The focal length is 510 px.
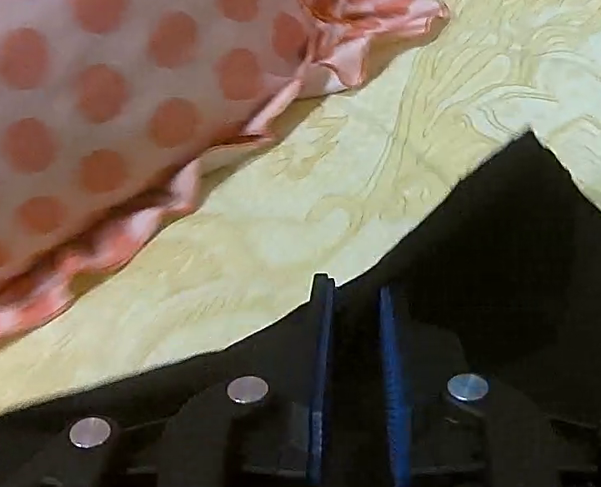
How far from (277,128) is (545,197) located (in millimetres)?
146

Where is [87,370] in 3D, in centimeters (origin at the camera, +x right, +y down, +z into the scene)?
(-9.9, 6.1, 22.1)

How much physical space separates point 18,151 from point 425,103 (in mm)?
196

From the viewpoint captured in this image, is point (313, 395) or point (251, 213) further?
point (251, 213)

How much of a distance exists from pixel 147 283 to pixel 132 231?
37 millimetres

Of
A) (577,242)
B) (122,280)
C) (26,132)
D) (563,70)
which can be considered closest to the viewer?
(577,242)

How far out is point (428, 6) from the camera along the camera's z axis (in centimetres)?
25.6

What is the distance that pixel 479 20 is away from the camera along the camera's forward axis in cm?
23.8

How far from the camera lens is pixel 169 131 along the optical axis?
0.246 m

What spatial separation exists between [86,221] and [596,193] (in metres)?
0.241

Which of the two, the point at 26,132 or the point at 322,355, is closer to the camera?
the point at 322,355

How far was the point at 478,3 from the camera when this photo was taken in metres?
0.247

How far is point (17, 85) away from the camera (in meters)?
0.205

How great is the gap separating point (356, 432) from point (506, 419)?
7.6 cm

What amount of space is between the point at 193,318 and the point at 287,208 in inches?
2.45

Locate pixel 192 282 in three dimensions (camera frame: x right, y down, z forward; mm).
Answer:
(-47, 18, 223)

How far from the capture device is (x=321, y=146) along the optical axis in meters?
0.237

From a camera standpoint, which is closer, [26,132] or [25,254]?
[26,132]

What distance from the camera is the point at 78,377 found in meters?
0.222

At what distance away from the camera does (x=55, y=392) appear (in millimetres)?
223

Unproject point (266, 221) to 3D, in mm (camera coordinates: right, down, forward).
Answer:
(-15, -9, 225)

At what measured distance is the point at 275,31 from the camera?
25.3 centimetres

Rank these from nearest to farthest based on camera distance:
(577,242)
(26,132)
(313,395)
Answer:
(313,395) → (577,242) → (26,132)
